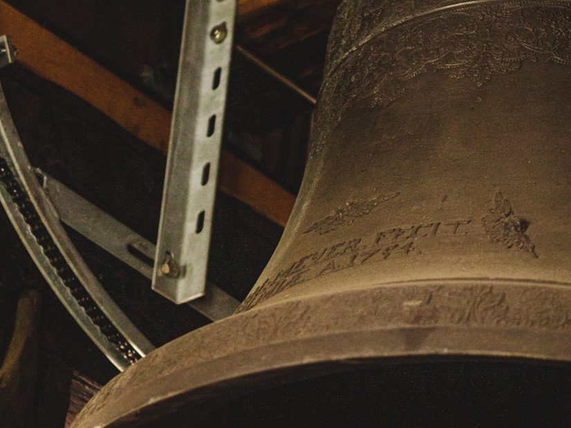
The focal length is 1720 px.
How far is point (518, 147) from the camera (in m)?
1.701
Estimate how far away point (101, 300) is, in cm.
211.9
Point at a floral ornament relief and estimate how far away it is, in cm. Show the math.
Pixel: (348, 214)
Edge pixels: (303, 233), (399, 192)
Size in pixels = √((399 − 303)² + (233 − 192)²) = 104 px
Actual size ≈ 10.6 cm
Depth = focal length × actual size / size in pixels = 1720 × 10.6 / 104 = 175.3 cm
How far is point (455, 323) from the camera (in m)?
1.452
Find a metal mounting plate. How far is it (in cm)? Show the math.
Pixel: (122, 242)
Edge pixels: (35, 171), (231, 314)
Size in pixels = √((231 − 35)² + (314 − 171)²) = 243 px
Actual size ≈ 30.9 cm
Depth = focal length × actual size / size in pixels = 1720 × 30.9 / 243 = 218.7 cm
